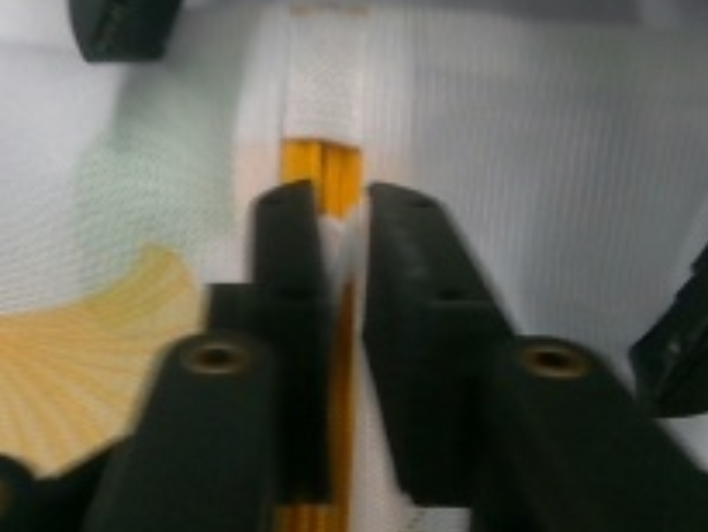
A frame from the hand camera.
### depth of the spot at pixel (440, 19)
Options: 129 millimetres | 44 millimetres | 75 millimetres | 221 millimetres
129 millimetres

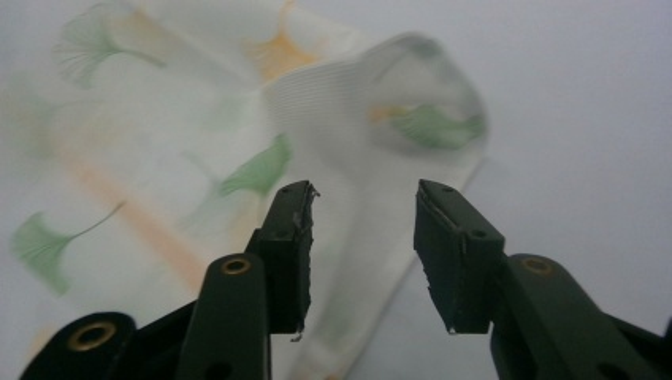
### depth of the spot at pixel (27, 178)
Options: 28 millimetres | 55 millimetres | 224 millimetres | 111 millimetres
224 millimetres

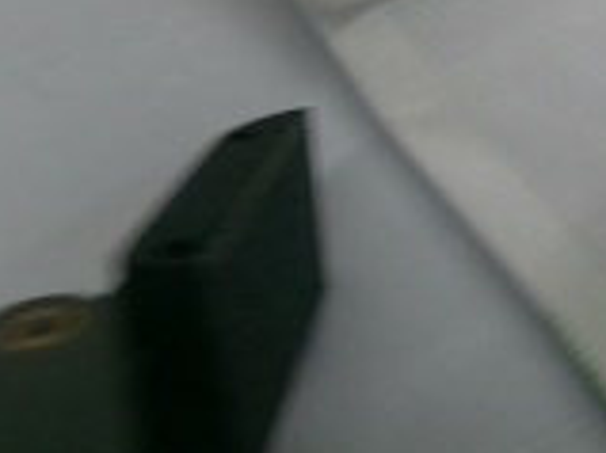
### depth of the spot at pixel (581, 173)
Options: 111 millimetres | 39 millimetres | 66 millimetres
111 millimetres

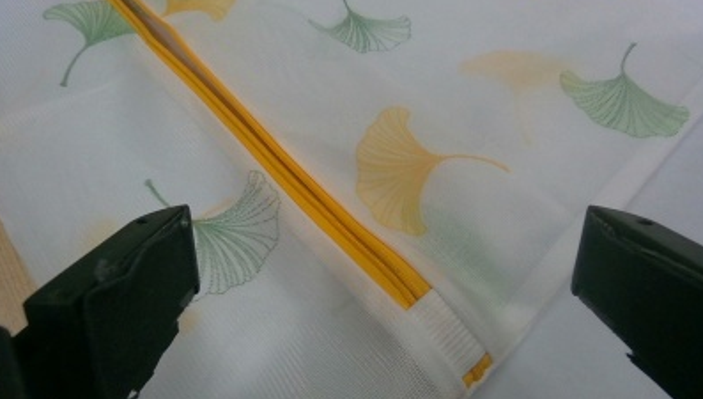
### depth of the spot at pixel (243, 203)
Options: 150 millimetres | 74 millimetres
150 millimetres

